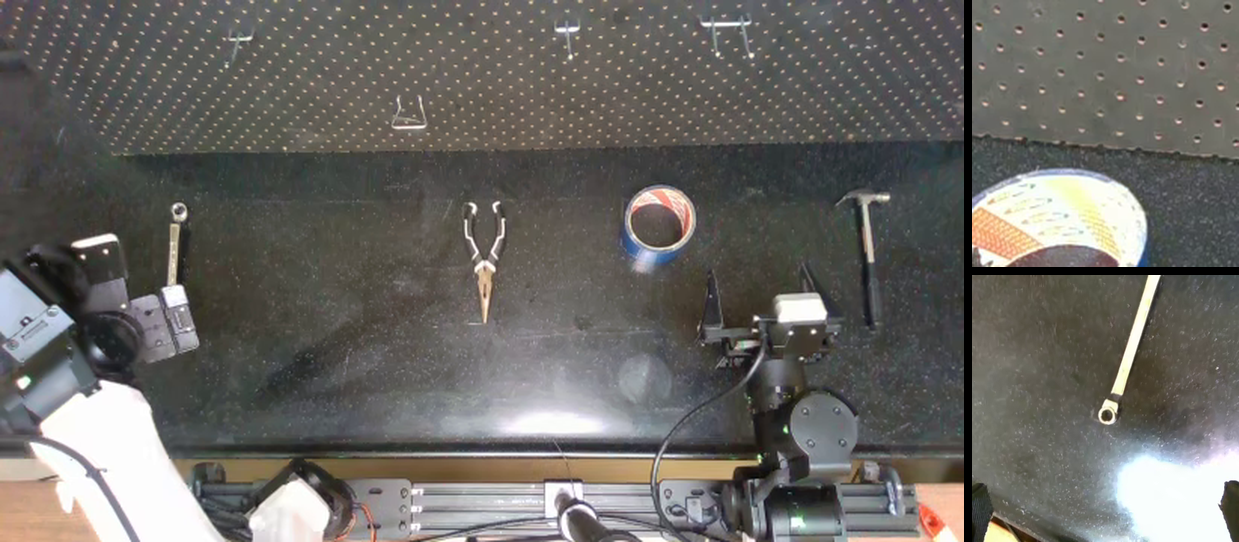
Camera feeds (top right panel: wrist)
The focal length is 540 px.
What's the 3D distance the spot at (x=1053, y=144) to the tape roll at (x=1048, y=264)?
a. 0.05 m
b. 0.16 m
c. 0.10 m
d. 0.07 m
c
Distance between the spot at (x=1082, y=28) and the spot at (x=1211, y=61) please
a. 0.12 m
b. 0.08 m
b
Hey, which is nearer the camera, the spot at (x=1026, y=45) or the tape roll at (x=1048, y=264)?
a. the spot at (x=1026, y=45)
b. the tape roll at (x=1048, y=264)
b
Is the spot at (x=1053, y=144) located more distant from the camera compared to the spot at (x=1149, y=33)?
a. No
b. Yes
b
